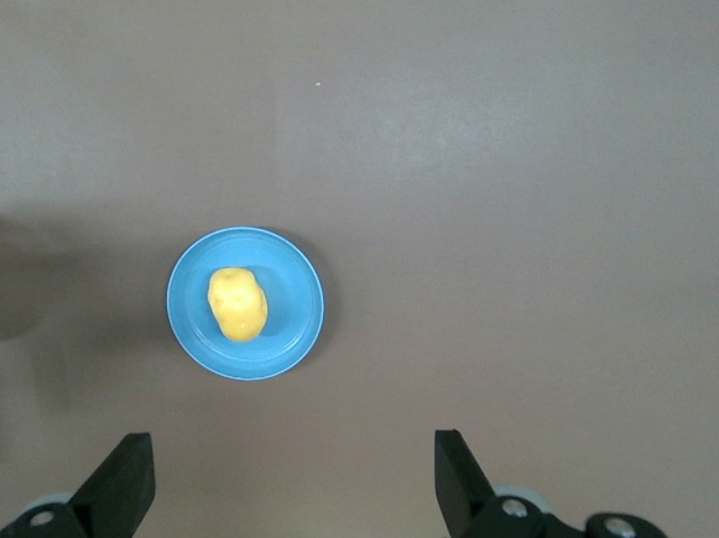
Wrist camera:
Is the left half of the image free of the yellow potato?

no

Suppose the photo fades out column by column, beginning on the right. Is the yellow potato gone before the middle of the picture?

no

